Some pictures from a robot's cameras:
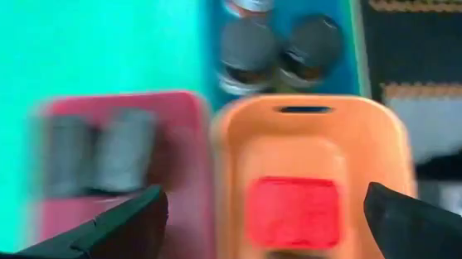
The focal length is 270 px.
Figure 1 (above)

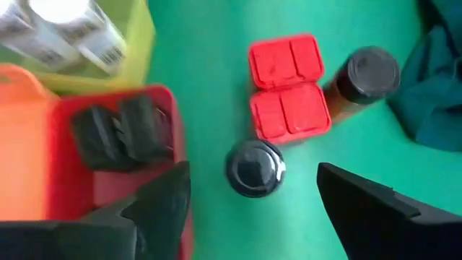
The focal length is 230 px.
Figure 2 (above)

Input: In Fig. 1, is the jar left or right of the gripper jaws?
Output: right
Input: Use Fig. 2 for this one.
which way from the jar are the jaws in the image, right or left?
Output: left
